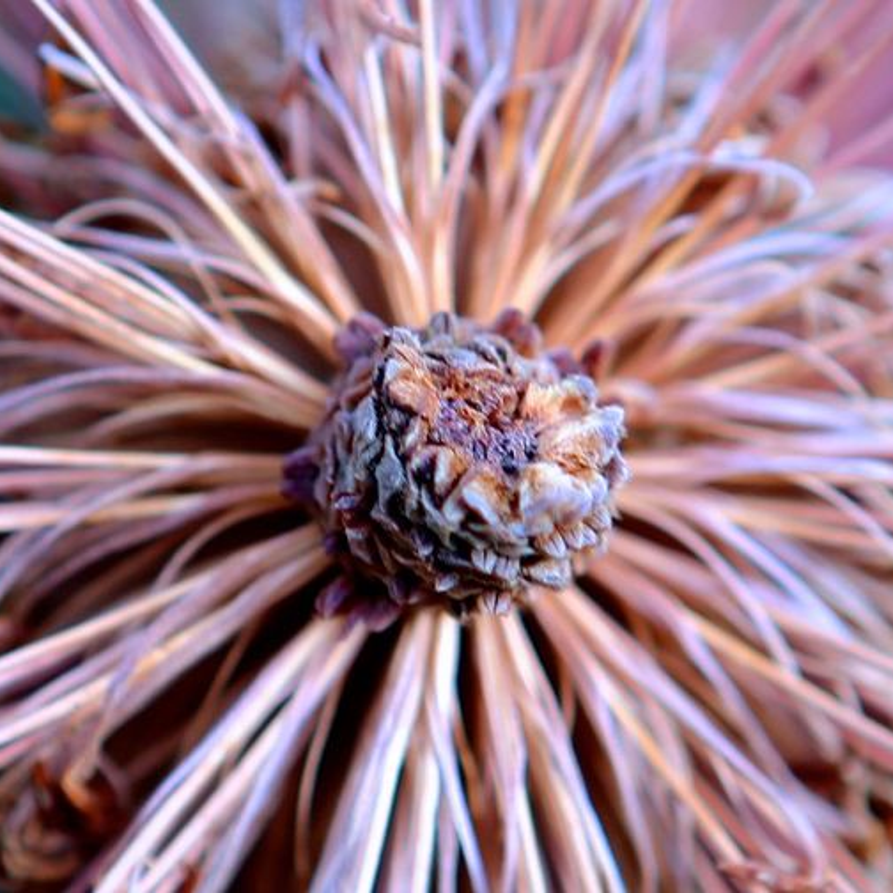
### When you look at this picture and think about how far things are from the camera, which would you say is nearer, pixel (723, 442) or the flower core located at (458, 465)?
the flower core located at (458, 465)

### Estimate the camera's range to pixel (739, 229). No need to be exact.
around 13 cm

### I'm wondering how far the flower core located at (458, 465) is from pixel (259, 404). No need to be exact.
around 2 cm

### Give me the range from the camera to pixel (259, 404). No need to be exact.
around 12 cm

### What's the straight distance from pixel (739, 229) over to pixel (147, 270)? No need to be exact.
around 3 cm

